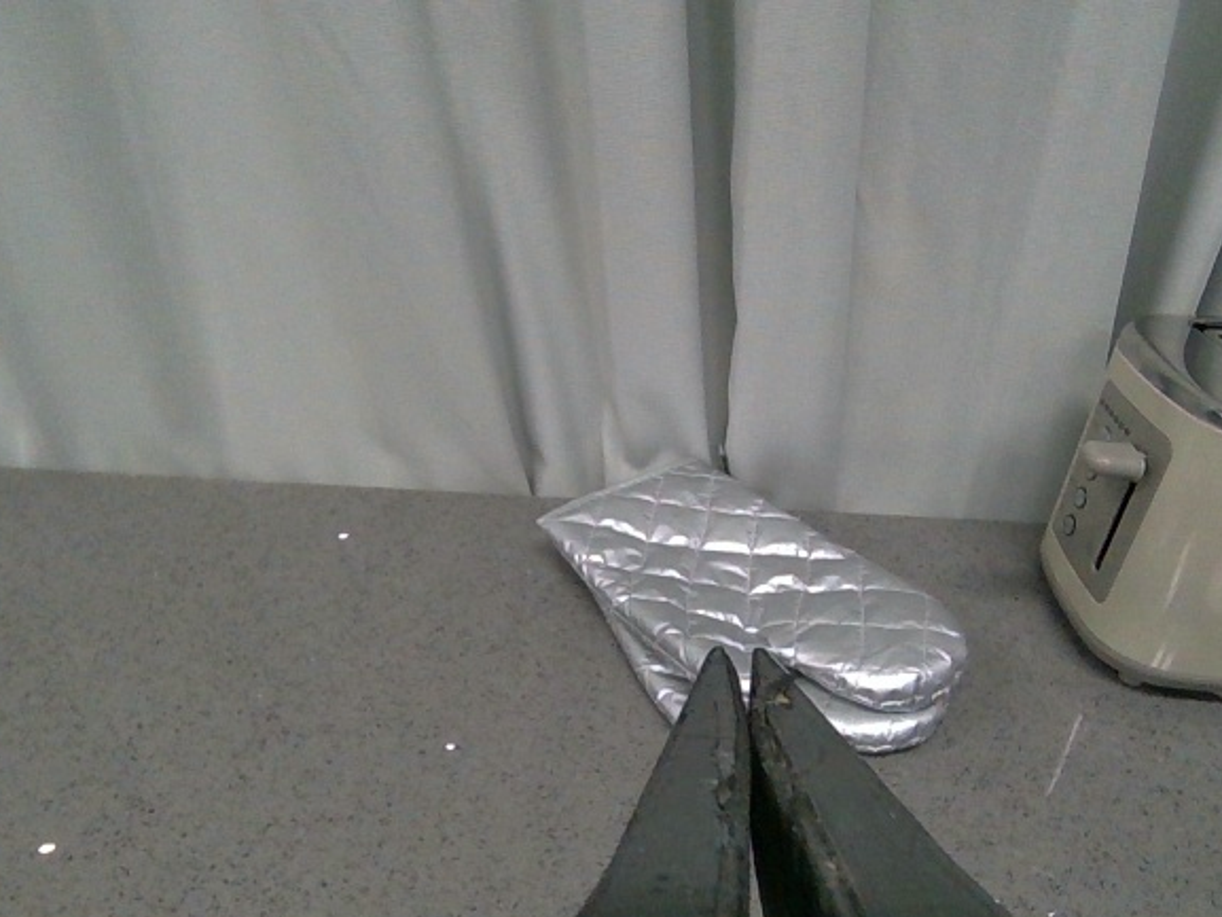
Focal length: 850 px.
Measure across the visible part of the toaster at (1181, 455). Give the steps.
Physical span ≈ 22.1 cm
Endpoints: (1181, 318), (1181, 687)
Span in the image = 687 - 318 = 369 px
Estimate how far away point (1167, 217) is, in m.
0.540
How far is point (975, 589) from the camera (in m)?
0.594
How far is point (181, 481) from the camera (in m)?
0.683
